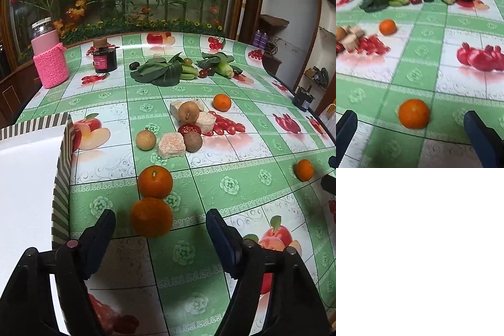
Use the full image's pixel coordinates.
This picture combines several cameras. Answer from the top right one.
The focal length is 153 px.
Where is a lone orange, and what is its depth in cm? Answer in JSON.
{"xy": [413, 114], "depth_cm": 14.6}
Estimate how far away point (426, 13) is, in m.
0.316
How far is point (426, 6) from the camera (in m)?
0.343
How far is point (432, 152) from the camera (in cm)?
14.0
